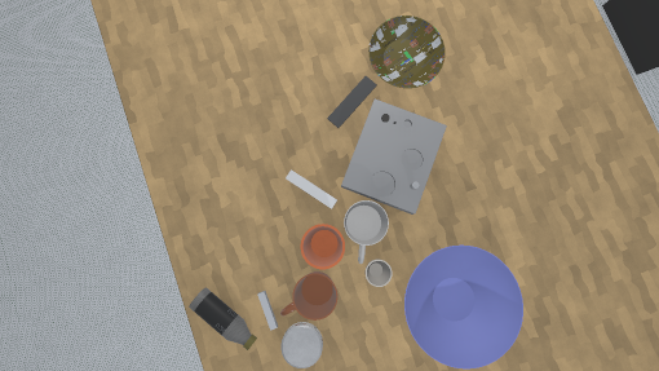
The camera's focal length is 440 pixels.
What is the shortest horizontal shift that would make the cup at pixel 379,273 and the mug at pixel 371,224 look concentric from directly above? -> about 4 inches
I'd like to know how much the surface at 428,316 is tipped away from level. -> about 41°
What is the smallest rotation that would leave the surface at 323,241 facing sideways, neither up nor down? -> about 90°
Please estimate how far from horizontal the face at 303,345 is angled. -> about 0°
